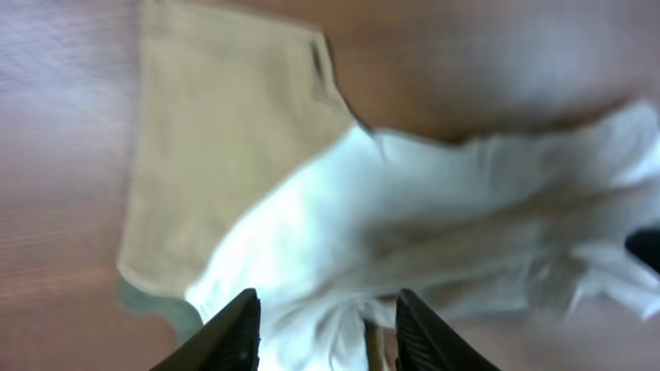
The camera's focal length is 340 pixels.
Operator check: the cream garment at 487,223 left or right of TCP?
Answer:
I'm going with right.
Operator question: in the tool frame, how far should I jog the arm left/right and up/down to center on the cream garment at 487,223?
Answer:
Go 9.8 centimetres to the right and 4.0 centimetres down.
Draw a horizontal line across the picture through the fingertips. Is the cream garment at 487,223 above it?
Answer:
Yes.
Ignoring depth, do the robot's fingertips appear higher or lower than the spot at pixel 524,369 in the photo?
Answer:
In the photo, the robot's fingertips appear higher than the spot at pixel 524,369.
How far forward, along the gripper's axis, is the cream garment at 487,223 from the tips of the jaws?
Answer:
I'd say 10.6 centimetres.
